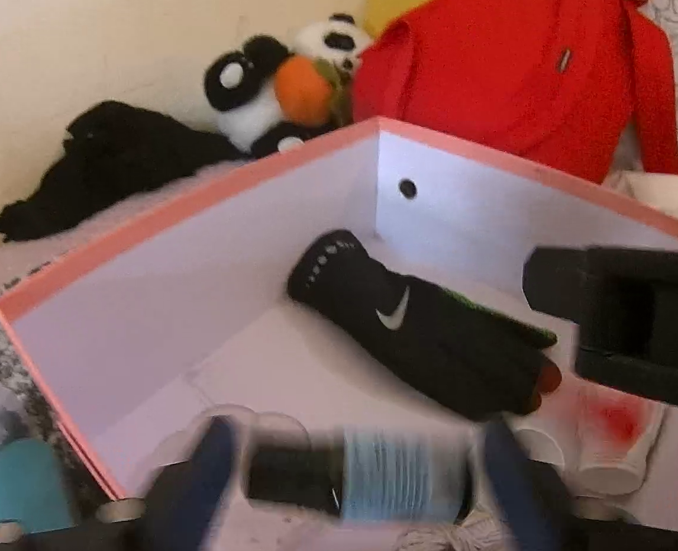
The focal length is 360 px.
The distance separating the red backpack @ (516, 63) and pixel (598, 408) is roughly 38.7 cm.
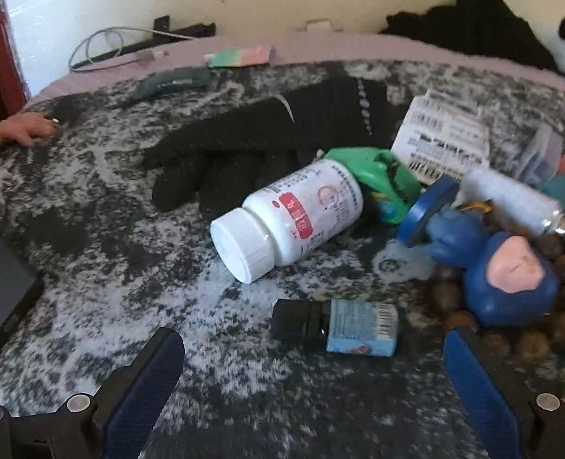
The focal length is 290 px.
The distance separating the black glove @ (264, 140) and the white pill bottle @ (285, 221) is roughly 8.4 cm.
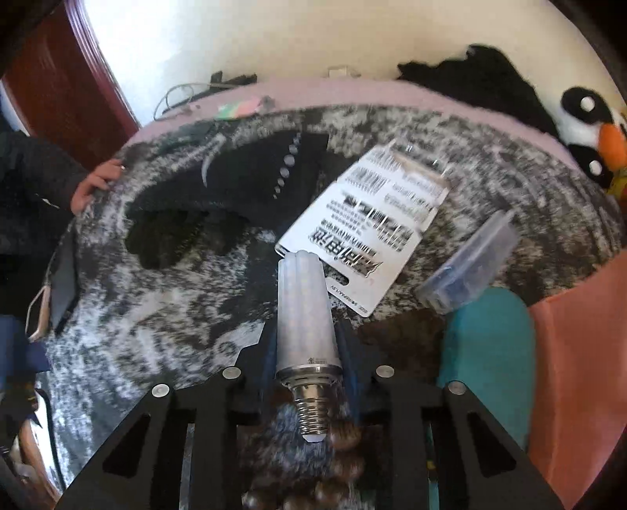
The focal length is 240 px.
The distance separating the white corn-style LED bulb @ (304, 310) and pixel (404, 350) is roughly 6.7 cm.
